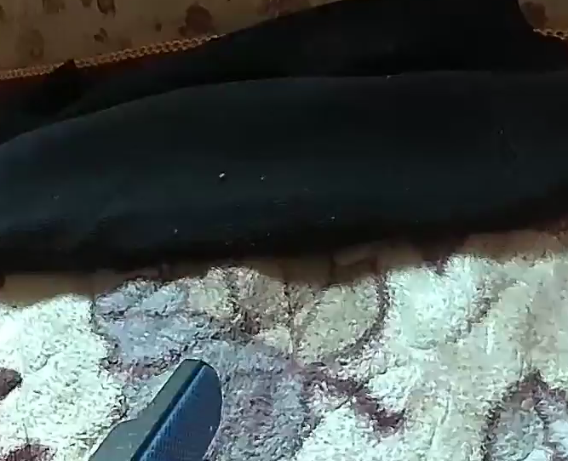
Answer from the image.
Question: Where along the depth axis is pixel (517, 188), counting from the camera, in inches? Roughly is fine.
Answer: 8 inches

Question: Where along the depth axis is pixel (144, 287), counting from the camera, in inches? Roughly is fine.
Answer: 9 inches

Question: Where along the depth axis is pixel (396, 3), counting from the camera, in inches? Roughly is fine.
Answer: 11 inches

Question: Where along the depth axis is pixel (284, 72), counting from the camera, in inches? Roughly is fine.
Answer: 11 inches

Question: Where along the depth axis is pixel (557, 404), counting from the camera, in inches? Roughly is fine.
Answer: 6 inches

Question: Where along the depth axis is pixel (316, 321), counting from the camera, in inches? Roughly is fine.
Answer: 8 inches

